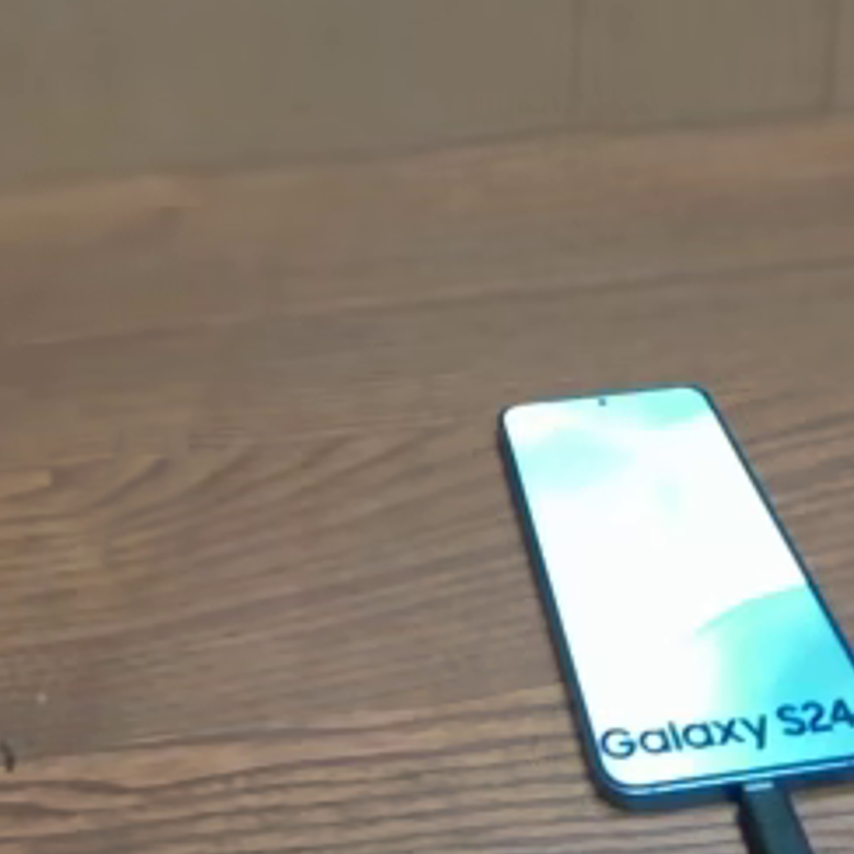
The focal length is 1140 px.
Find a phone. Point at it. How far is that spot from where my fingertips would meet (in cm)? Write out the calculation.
Where the fingertips would meet: pixel (404, 681), depth ~ 9.5 cm
Phone: pixel (719, 691), depth ~ 29.2 cm
Forward = object depth - fingertip depth = 29.2 - 9.5 = 19.7 cm
Right of the fingertips ~ 7.9 cm
Down from the fingertips ~ 7.3 cm
Distance = sqrt(forward**2 + right**2 + down**2) = sqrt(19.7**2 + 7.9**2 + 7.3**2) = 22.4 cm
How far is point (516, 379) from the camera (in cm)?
43.4
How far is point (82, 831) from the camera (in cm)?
27.6
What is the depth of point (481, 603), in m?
0.34
